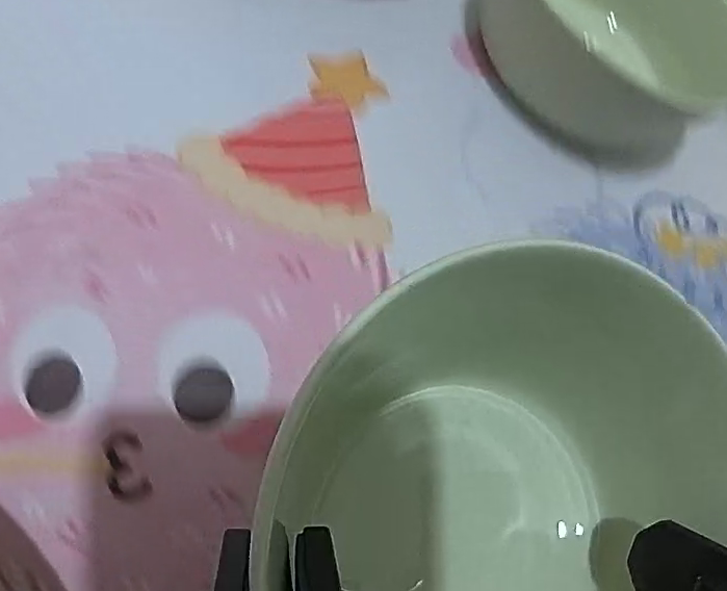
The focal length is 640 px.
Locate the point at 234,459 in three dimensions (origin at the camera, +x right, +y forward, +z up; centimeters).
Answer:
(-3.7, 17.7, -4.7)

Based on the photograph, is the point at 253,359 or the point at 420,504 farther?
the point at 253,359

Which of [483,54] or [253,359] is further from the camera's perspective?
[483,54]

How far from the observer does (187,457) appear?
0.174m

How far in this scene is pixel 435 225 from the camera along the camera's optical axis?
0.218 meters

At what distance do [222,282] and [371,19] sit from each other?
0.420 ft

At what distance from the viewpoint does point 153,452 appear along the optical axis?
0.171 m

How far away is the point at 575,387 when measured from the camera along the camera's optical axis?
149 millimetres

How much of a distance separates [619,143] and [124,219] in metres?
0.184

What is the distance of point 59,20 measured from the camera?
20.9cm

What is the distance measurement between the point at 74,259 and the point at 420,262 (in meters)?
0.111

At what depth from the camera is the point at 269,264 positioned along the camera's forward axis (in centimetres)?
19.8

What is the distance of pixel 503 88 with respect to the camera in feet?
0.810

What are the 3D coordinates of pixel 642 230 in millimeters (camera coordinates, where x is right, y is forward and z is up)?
(114, 243, 29)

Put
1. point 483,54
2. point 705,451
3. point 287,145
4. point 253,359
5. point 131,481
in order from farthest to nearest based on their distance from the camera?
point 483,54, point 287,145, point 253,359, point 131,481, point 705,451

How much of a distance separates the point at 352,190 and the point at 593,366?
0.342 feet

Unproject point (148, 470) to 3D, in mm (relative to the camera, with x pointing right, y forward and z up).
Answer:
(-61, 169, -49)

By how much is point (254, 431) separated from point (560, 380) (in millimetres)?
88

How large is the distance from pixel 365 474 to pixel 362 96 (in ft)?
0.467

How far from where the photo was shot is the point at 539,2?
7.50 inches

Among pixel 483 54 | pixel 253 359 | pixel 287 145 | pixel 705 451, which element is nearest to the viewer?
pixel 705 451

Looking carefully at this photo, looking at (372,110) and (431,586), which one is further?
(372,110)

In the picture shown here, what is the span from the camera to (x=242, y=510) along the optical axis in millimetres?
173
